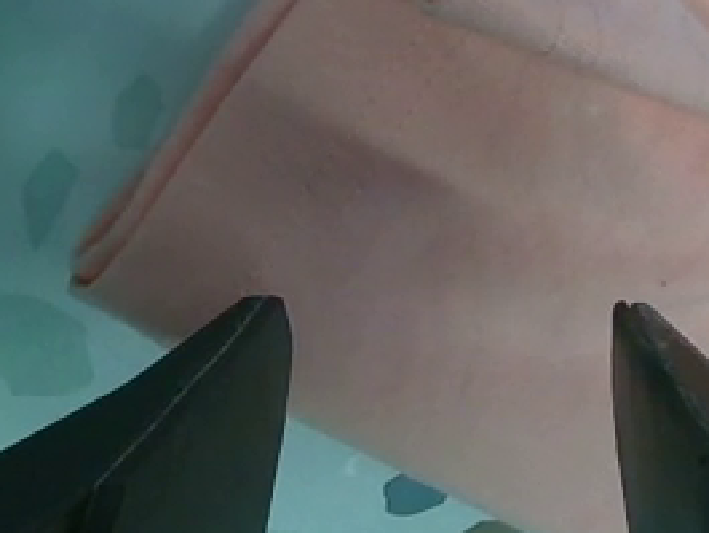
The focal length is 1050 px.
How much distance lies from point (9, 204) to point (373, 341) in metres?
0.063

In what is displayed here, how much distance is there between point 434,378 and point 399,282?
0.070ft

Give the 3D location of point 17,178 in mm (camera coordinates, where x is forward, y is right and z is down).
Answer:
(160, -49, -13)

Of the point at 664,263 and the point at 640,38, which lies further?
the point at 664,263

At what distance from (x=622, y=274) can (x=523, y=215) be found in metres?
0.025

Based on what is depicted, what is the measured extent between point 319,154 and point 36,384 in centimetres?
5.7

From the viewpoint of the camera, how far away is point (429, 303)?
186 millimetres

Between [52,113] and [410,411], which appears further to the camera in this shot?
[410,411]

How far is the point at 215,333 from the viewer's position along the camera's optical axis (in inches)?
5.15

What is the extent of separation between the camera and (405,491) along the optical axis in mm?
201

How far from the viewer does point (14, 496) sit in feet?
0.280

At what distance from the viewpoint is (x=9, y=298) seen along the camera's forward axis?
0.168 metres

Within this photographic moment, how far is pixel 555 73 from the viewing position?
17.4 centimetres

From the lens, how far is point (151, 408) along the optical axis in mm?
105

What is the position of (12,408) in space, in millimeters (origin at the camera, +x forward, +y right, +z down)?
(175, -53, 22)

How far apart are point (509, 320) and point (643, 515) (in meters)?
0.078

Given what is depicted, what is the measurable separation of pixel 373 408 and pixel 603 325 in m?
0.046

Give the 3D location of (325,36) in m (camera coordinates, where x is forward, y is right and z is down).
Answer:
(0.162, -0.004, -0.036)

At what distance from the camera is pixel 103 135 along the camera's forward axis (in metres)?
0.160

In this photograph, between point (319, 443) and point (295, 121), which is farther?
point (319, 443)

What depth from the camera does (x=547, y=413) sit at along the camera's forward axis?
0.203 metres
